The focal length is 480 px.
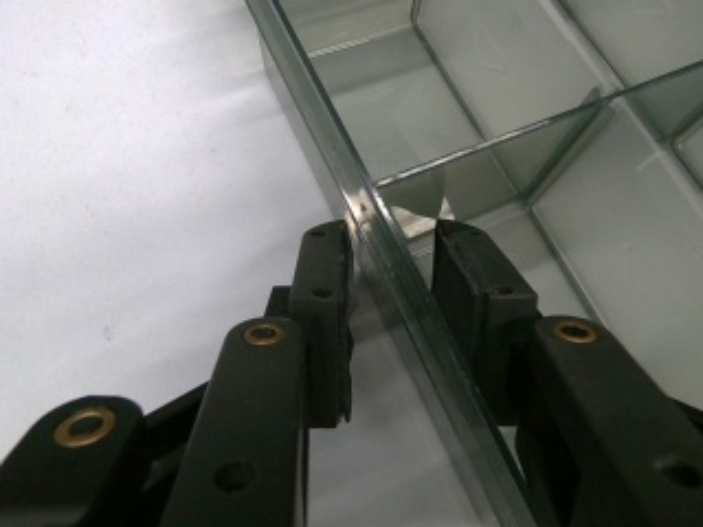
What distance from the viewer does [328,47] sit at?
0.136 m

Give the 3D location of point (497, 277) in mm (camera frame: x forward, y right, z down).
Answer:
(76, 23, 2)

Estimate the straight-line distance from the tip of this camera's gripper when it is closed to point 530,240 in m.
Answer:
0.035

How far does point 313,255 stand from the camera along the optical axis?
0.274 ft

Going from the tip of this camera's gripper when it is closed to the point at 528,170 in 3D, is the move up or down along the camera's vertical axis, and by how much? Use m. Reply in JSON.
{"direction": "up", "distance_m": 0.022}

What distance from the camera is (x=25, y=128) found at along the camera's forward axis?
0.123 meters

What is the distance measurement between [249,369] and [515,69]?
0.090 metres

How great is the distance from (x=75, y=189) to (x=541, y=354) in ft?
0.368

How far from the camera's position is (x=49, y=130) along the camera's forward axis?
4.85 inches

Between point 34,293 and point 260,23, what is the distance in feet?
0.256

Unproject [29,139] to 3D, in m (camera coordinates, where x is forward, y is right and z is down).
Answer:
(0.122, -0.082, -0.032)

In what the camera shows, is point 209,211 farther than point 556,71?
Yes

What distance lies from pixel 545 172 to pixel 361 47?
6.6 cm

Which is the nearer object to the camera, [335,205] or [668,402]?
[668,402]

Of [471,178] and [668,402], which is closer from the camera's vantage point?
[668,402]

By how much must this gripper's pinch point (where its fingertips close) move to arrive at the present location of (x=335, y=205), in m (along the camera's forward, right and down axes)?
(0.005, -0.016, -0.016)

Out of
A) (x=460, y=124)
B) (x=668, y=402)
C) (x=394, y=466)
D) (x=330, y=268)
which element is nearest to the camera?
(x=668, y=402)

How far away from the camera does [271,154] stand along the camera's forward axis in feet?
0.407

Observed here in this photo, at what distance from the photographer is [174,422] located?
0.208ft

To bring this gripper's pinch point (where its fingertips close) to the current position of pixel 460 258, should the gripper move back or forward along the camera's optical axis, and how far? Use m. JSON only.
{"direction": "back", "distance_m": 0.029}

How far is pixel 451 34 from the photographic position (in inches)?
4.93

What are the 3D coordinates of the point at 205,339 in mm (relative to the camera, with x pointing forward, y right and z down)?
(107, -33, 17)

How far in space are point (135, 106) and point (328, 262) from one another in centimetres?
8.2

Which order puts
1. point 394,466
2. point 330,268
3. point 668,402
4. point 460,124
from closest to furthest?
point 668,402, point 330,268, point 394,466, point 460,124

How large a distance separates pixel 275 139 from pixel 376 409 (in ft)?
0.238

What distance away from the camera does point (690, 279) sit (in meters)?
0.085

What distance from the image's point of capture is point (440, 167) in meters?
0.080
